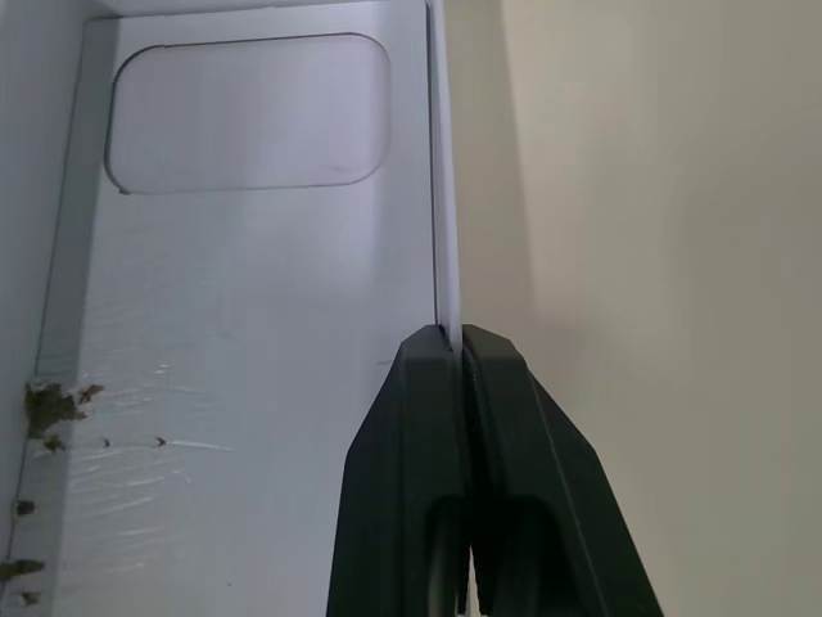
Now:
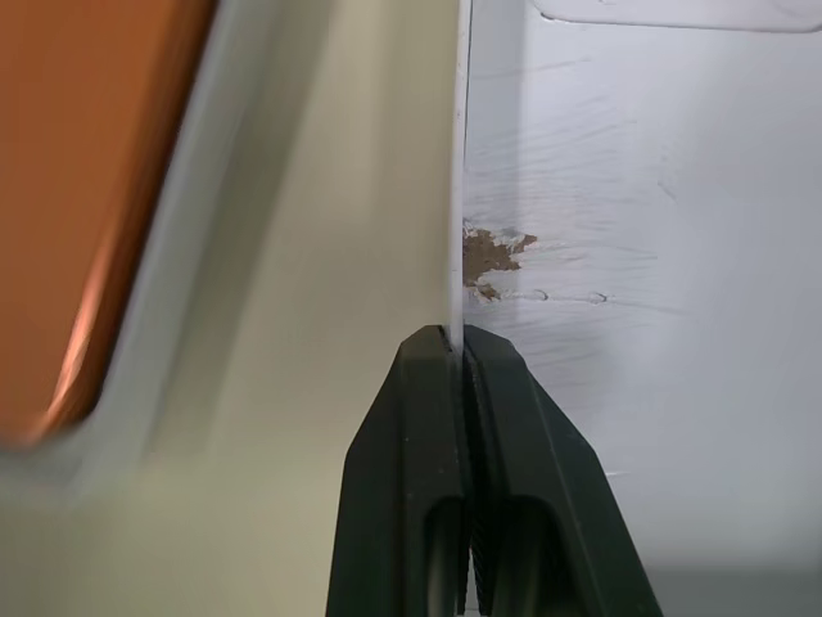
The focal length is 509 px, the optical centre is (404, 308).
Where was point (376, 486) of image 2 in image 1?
on the gripper
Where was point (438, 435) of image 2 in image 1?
on the gripper
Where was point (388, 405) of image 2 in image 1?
on the gripper
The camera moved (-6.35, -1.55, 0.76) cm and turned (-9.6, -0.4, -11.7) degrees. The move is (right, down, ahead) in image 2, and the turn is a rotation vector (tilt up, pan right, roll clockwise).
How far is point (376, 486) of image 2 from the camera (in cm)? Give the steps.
In image 1: it moves with the camera, so can't triangulate
Depth by eye ≈ 6.2 cm
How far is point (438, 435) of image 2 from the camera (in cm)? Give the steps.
In image 1: it moves with the camera, so can't triangulate
Depth by eye ≈ 6.5 cm
